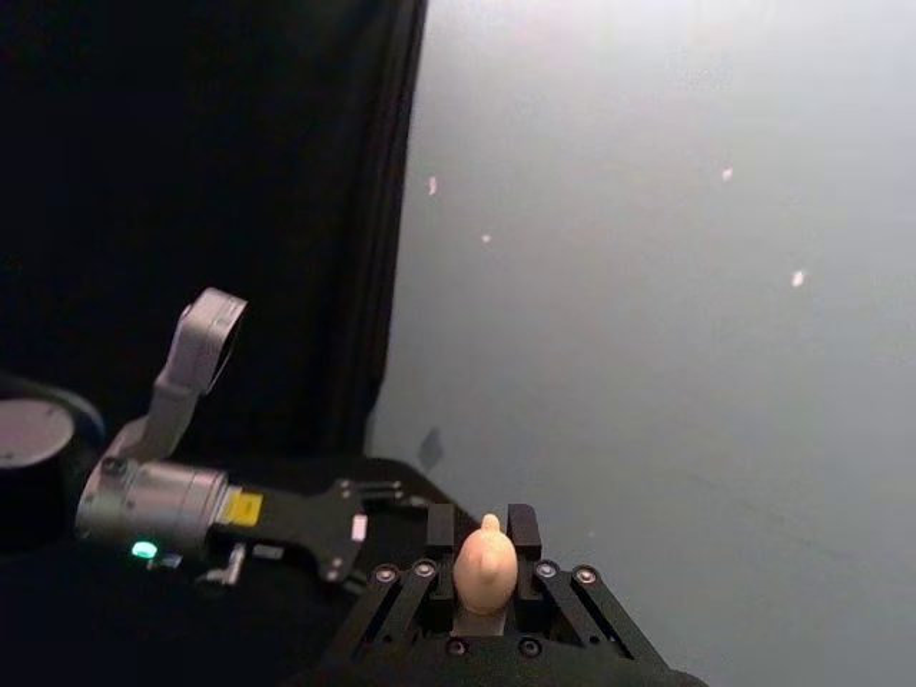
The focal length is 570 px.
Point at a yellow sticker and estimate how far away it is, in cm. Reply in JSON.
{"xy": [244, 508], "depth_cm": 36.8}
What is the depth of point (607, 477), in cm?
57.2
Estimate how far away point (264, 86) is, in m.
0.896
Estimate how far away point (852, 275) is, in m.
0.395
